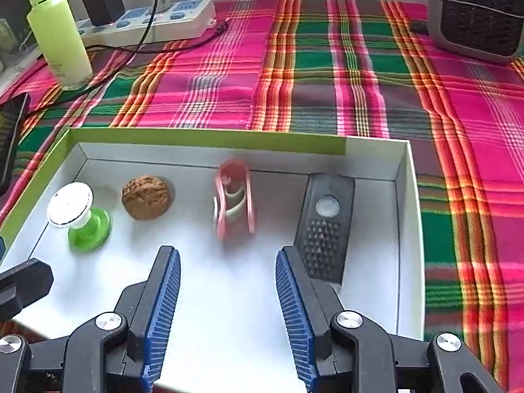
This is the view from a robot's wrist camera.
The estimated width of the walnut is 2.9 cm.
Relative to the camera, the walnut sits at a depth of 20.1 cm.
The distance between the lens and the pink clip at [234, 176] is 20.2 cm.
